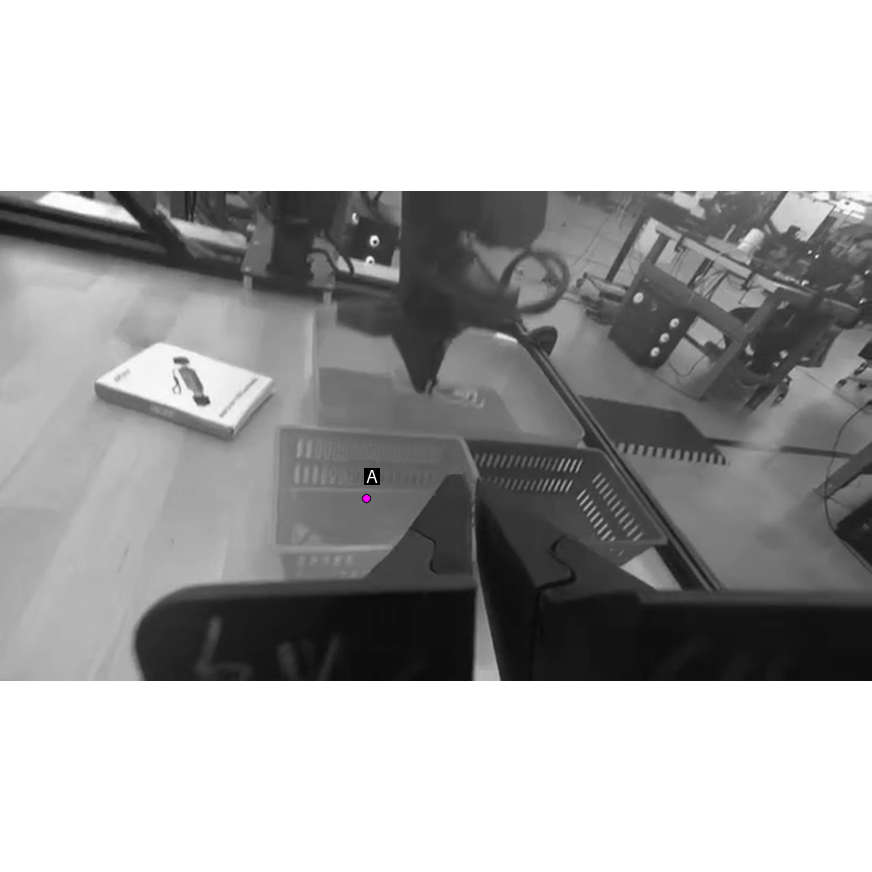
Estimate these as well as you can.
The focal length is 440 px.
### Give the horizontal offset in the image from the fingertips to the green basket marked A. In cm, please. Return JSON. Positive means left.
{"left_cm": 7.1}

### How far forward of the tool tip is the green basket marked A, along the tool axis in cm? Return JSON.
{"value_cm": 23.1}

